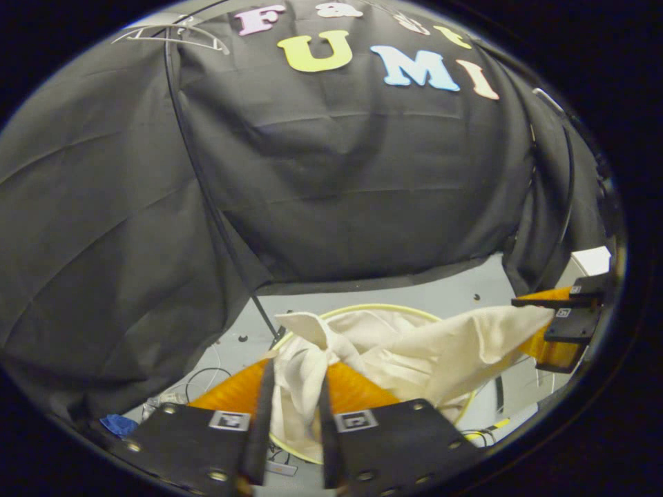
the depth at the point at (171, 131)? 0.594m.
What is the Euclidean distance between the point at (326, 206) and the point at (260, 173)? 0.312m.
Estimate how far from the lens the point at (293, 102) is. 0.649m.
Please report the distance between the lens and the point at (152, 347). 0.589m.
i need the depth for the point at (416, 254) 1.131m.
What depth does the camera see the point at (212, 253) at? 0.900m.
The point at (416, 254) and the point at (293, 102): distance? 0.994m.
